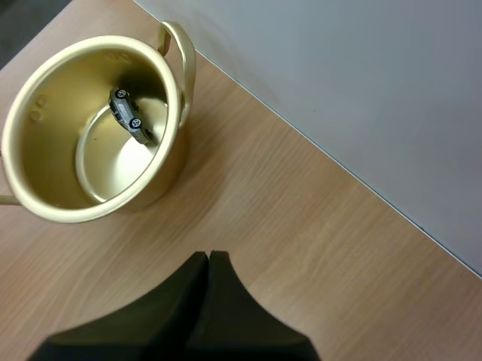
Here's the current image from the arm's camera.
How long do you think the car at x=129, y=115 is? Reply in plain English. The real-world length of the car at x=129, y=115 comes to approximately 6.1 centimetres.
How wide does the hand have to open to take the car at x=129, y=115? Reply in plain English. The real-world width of the car at x=129, y=115 is close to 2.2 centimetres.
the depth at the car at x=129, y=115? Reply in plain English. The estimated depth of the car at x=129, y=115 from the camera is 28.1 centimetres.
